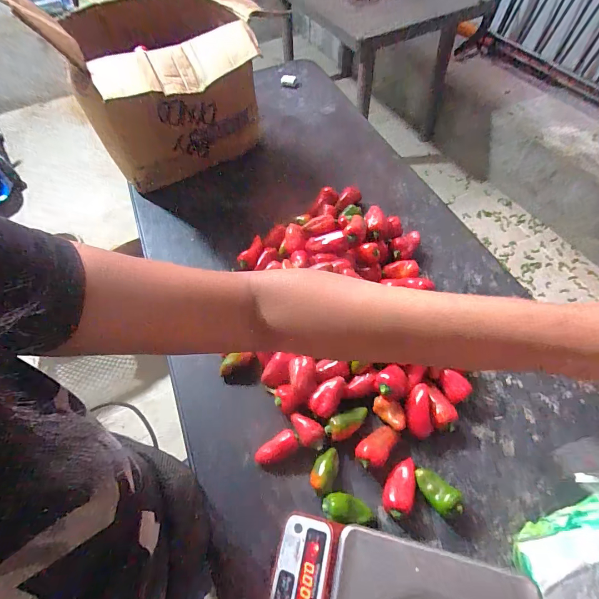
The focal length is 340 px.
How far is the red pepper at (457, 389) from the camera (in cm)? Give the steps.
Edges: (442, 370), (464, 400)
True span: about 6.8 cm
Span in the image = sqrt((464 - 442)^2 + (400 - 370)^2) = 37 px
Distance from the camera = focal length * true span / span in the image = 340 * 6.8 / 37 = 62.5 cm
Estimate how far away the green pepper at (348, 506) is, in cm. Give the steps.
Edges: (321, 505), (375, 517)
True span: about 8.4 cm
Span in the image = sqrt((375 - 321)^2 + (517 - 505)^2) = 55 px
Distance from the camera = focal length * true span / span in the image = 340 * 8.4 / 55 = 51.9 cm
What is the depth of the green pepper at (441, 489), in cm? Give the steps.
Edges: (415, 474), (462, 510)
True span: about 9.2 cm
Span in the image = sqrt((462 - 415)^2 + (510 - 474)^2) = 59 px
Distance from the camera = focal length * true span / span in the image = 340 * 9.2 / 59 = 53.0 cm
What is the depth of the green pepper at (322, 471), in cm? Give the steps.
Edges: (333, 447), (315, 489)
True span: about 7.5 cm
Span in the image = sqrt((333 - 315)^2 + (489 - 447)^2) = 46 px
Distance from the camera = focal length * true span / span in the image = 340 * 7.5 / 46 = 55.4 cm
